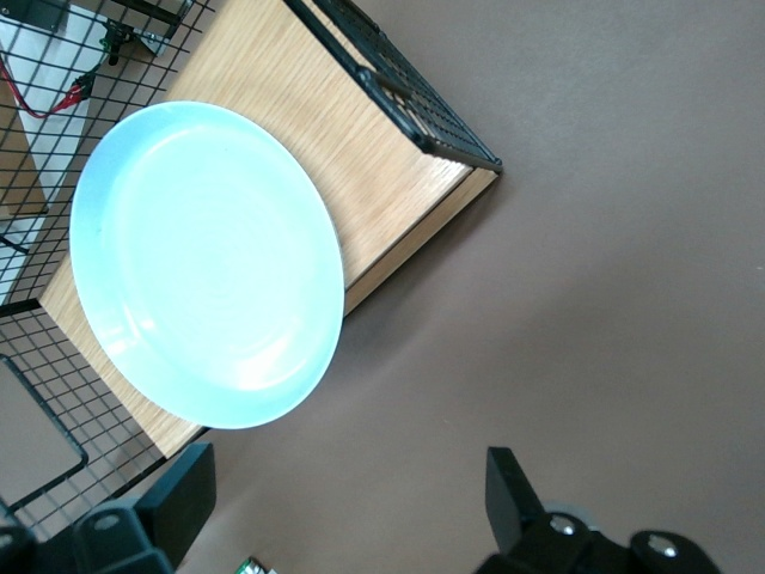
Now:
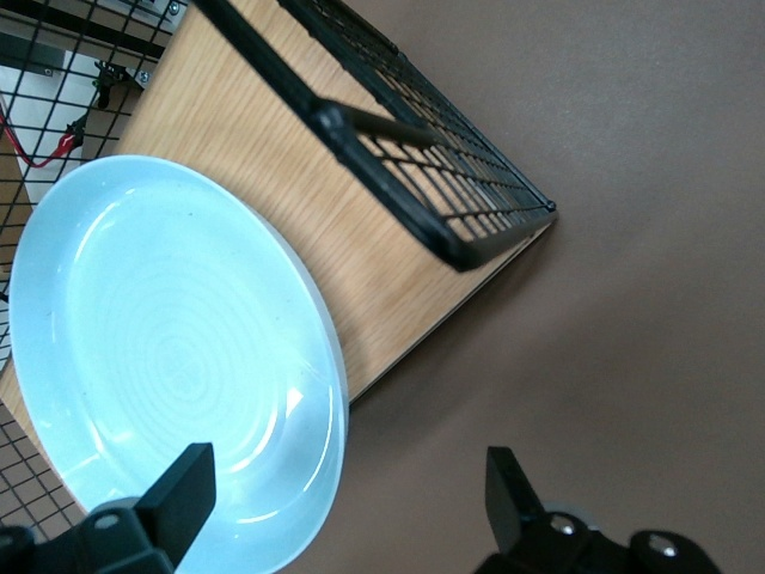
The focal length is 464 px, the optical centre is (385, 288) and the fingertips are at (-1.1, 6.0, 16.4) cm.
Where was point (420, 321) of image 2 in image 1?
[396, 226]
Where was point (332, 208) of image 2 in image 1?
[336, 146]
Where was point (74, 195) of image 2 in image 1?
[133, 131]
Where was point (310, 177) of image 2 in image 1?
[320, 123]
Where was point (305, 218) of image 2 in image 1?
[315, 153]
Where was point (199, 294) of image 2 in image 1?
[232, 211]
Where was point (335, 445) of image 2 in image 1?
[333, 325]
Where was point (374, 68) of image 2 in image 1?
[370, 46]
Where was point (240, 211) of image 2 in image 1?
[271, 143]
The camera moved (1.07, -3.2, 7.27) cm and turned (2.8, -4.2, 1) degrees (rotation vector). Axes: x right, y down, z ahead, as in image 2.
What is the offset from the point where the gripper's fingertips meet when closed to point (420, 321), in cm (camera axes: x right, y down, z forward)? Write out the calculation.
Same point in image 1: (396, 226)
Lens distortion: small
With the camera's turn undone = (396, 226) rotated by (-2.8, 4.2, -1) degrees = (429, 248)
Parallax in y = 248 - 321 = -73 px
Pixels from centre = 248 - 288 = -40 px
Depth = (focal length × move down - pixels from centre × move ahead) / parallax = (464 × (-3.2) - (-40) × 7.27) / (-73) = (-1484.8 - (-290.8)) / (-73) = -1194 / (-73) = 16.4 cm
Right of the camera = (x - centre x) × depth / focal length = (420 - 385) × 16.4 / 464 = 1.2 cm
Down from the camera = (y - centre y) × depth / focal length = (321 - 288) × 16.4 / 464 = 1.2 cm
Offset = (right, down, depth) - fingertips = (1.2, 1.2, 16.4) - (-1.1, 6.0, 16.4) = (2.3, -4.8, 0.0) cm
Between the fingers? no
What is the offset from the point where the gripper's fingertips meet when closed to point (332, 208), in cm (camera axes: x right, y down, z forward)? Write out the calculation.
Same point in image 1: (336, 146)
Lens distortion: small
With the camera's turn undone = (336, 146) rotated by (-2.8, 4.2, -1) degrees = (368, 172)
Parallax in x = 368 - 332 = 36 px
Pixels from centre = 368 - 385 = -17 px
Depth = (focal length × move right - pixels from centre × move ahead) / parallax = (464 × 1.07 - (-17) × 7.27) / 36 = (496.48 - (-123.59)) / 36 = 620.07 / 36 = 17.2 cm
Right of the camera = (x - centre x) × depth / focal length = (332 - 385) × 17.2 / 464 = -2.0 cm
Down from the camera = (y - centre y) × depth / focal length = (208 - 288) × 17.2 / 464 = -3.0 cm
Offset = (right, down, depth) - fingertips = (-2.0, -3.0, 17.2) - (-1.1, 6.0, 16.4) = (-0.9, -9.0, 0.8) cm
Between the fingers? no
